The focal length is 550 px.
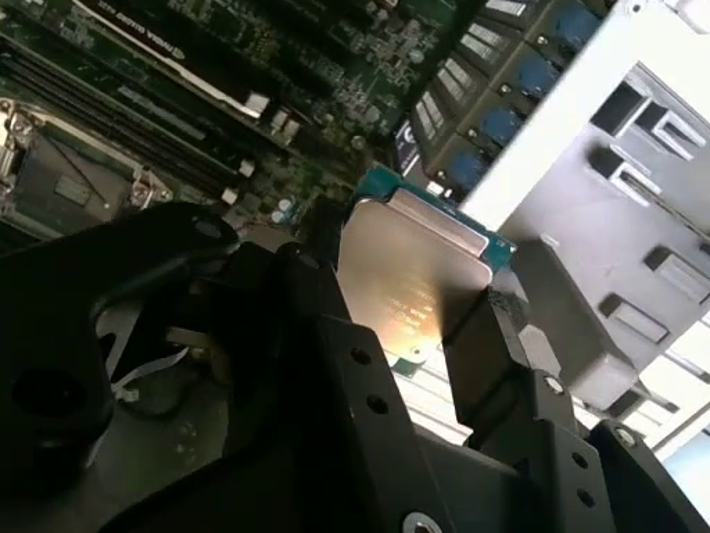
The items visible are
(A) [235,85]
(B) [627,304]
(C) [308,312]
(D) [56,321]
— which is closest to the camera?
(D) [56,321]

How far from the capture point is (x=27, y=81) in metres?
0.315

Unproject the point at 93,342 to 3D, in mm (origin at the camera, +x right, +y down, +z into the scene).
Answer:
(-34, 10, 72)

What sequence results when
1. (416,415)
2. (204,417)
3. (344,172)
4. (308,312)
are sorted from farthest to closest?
(416,415) > (204,417) > (344,172) > (308,312)

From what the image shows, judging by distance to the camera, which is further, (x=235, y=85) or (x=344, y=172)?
(x=344, y=172)

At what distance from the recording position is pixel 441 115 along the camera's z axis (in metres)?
0.249

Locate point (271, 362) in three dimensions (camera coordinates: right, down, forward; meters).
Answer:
(-0.015, 0.017, 0.098)

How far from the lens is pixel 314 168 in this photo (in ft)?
1.111

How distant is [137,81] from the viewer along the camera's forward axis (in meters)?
0.315

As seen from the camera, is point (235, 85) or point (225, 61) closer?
point (235, 85)

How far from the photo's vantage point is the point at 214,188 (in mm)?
338

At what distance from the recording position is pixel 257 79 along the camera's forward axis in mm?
314

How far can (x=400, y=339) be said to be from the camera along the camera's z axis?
15.3cm

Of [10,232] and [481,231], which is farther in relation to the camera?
[10,232]

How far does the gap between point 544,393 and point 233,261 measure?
0.068 metres

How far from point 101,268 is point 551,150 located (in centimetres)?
14.2

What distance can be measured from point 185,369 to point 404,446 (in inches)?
14.50

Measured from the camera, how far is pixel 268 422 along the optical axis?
0.293ft

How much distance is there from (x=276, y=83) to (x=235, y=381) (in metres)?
0.246

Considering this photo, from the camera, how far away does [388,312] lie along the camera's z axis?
149 millimetres

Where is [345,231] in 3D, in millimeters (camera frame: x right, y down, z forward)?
(-2, -9, 138)

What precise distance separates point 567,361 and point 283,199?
18.9cm

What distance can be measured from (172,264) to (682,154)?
332mm
